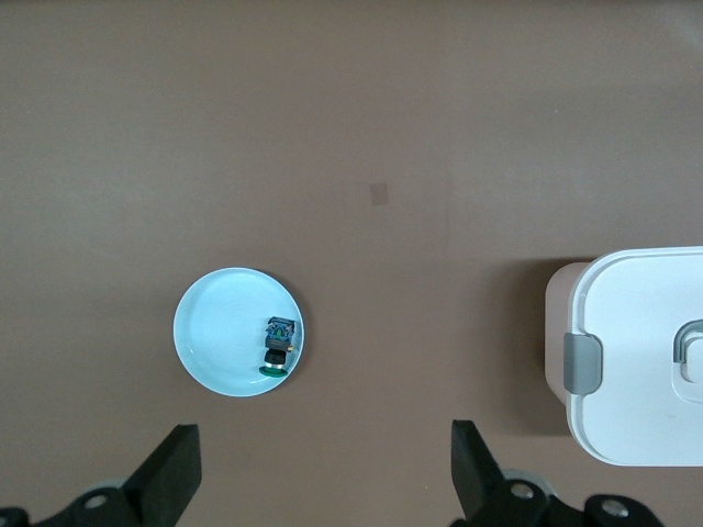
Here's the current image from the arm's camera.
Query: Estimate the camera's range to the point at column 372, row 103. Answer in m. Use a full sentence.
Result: From the lens, the point at column 372, row 103 is about 0.579 m away.
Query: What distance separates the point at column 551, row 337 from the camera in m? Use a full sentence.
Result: The point at column 551, row 337 sits 0.538 m from the camera.
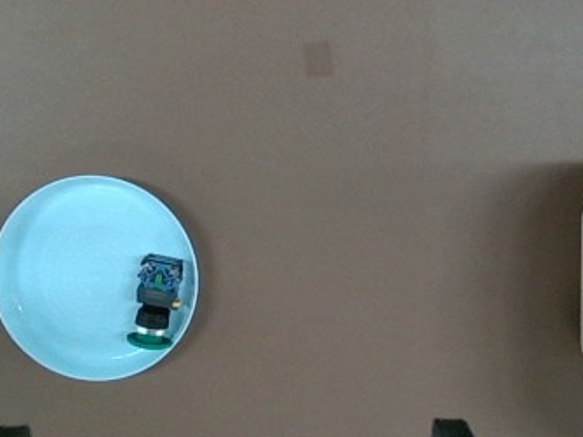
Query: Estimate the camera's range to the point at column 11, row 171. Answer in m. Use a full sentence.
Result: From the lens, the point at column 11, row 171 is about 0.599 m away.
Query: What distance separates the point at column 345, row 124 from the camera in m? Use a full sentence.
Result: The point at column 345, row 124 sits 0.589 m from the camera.
